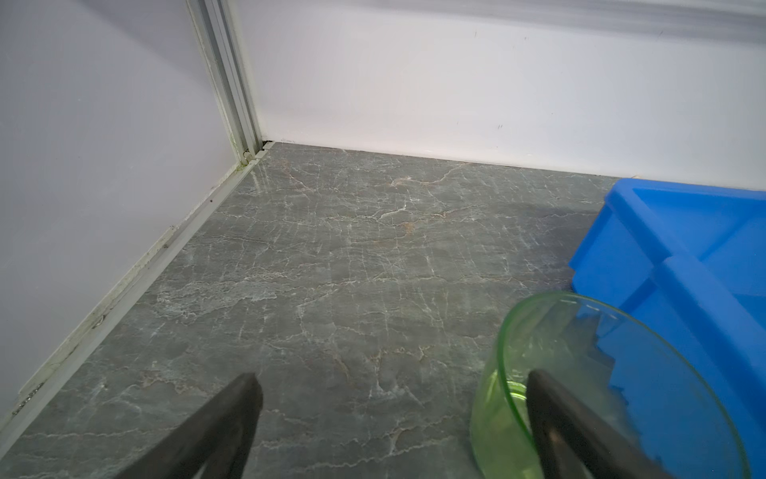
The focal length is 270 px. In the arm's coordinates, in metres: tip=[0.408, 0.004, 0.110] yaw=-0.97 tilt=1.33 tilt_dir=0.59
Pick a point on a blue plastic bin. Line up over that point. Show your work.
Blue plastic bin: at (668, 258)
Spot straight below the gripper: (377, 465)
Offset right in the image ≈ 0.152 m
Offset up in the image ≈ 0.063 m
Image right, in the arm's axes = (cos(yaw), sin(yaw)) = (cos(-0.97), sin(-0.97)) = (0.565, -0.825)
Image up, in the arm's axes = (-sin(yaw), cos(yaw)) = (0.825, 0.565)
Move = offset right · image right + offset up · image up = 0.152 · (0.565, -0.825) + 0.063 · (0.825, 0.565) = (0.138, -0.090) m
Target = tip + move = (0.408, 0.004) + (0.138, -0.090) = (0.546, -0.086) m
Distance to move = √(0.138² + (-0.090)²) = 0.165 m
Lined up already (within 0.02 m)? 0.165 ≥ 0.02, so no
